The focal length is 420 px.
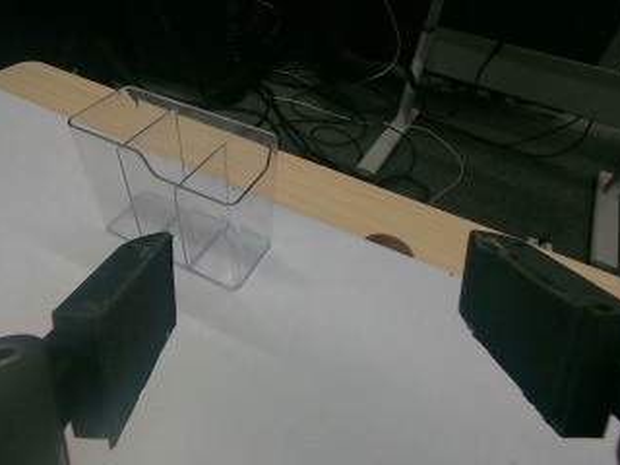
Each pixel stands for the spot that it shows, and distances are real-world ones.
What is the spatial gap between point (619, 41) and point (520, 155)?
0.498 meters

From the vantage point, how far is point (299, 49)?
1854mm

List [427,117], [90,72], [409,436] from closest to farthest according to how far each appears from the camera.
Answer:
[409,436] → [90,72] → [427,117]

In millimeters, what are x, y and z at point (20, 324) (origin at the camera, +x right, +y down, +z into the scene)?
(-194, 62, 268)

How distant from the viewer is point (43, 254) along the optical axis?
0.309 meters

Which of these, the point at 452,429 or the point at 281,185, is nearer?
the point at 452,429

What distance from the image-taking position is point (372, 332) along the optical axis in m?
0.296

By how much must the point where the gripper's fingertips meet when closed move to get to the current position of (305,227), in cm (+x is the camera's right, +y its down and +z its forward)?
(-0.5, -1.0, 24.5)

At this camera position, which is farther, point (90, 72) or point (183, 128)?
point (90, 72)

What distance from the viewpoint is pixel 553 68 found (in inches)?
49.67

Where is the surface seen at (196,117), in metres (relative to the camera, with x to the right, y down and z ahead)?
(-0.079, -0.080, 0.287)

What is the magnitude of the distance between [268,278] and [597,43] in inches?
69.84

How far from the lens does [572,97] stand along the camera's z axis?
1.287 m

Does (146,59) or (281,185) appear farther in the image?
(146,59)

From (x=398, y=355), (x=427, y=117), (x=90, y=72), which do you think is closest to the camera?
(x=398, y=355)

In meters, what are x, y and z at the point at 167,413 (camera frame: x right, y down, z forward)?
(-0.084, 0.107, 0.242)

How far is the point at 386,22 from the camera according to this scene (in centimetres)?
165.4

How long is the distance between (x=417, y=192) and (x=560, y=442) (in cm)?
122.4

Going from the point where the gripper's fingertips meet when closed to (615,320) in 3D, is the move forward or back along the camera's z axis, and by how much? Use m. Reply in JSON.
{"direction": "back", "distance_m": 0.048}

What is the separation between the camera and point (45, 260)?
30.5 cm

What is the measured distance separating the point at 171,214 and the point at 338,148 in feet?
4.371

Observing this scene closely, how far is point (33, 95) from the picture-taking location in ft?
1.590

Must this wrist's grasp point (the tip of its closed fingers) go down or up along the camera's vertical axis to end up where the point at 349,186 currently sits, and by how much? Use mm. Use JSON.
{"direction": "up", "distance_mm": 53}

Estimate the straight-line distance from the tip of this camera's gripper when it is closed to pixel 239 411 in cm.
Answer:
17.4

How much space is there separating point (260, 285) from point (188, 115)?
0.133m

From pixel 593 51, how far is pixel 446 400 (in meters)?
1.777

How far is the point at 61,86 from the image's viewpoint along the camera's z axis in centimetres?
50.7
